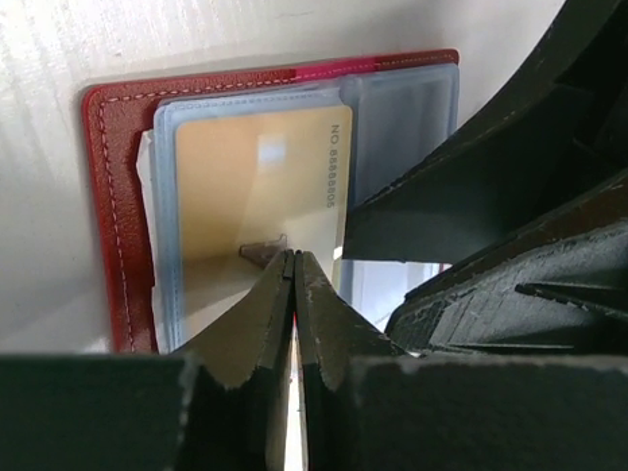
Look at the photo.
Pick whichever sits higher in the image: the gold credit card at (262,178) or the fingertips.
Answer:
the gold credit card at (262,178)
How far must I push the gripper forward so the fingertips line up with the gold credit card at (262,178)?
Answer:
0.014 meters
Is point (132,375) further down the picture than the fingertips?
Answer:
yes
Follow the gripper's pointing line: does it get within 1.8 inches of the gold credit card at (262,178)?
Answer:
yes
